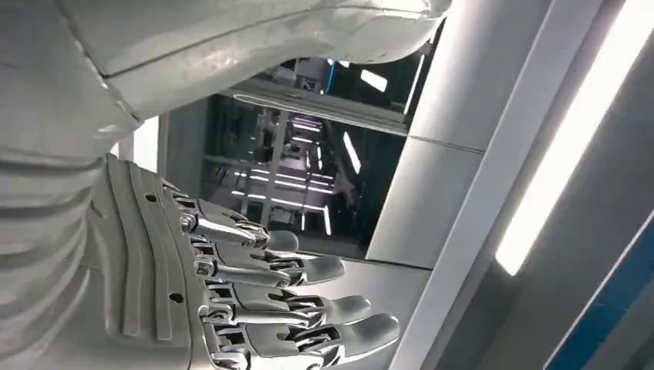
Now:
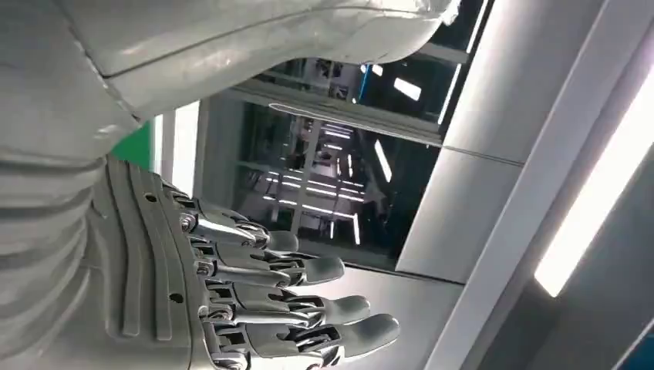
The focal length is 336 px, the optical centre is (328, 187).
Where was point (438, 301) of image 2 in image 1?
[407, 287]
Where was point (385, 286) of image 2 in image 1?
[356, 275]
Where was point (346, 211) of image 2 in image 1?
[316, 203]
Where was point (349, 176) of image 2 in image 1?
[319, 169]
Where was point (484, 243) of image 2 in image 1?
[450, 229]
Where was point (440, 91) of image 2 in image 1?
[405, 82]
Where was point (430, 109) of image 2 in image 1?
[396, 100]
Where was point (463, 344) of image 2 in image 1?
[432, 327]
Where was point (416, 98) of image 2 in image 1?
[382, 89]
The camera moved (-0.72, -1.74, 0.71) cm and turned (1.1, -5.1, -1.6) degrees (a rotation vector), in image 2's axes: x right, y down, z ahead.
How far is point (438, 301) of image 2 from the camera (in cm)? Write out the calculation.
Same point in image 1: (407, 287)
Lens distortion: small
Without the rotation = (407, 287) rotated by (-1.1, 5.1, 1.6) degrees = (437, 299)
Disparity in y = 299 - 301 = -2 px, too small to triangulate
Depth by eye ≈ 293.1 cm
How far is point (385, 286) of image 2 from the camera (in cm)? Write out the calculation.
Same point in image 1: (356, 275)
Lens distortion: small
Without the rotation = (356, 275) rotated by (-1.1, 5.1, 1.6) degrees = (384, 284)
Disparity in y = 284 - 286 = -2 px, too small to triangulate
Depth by eye ≈ 291.5 cm
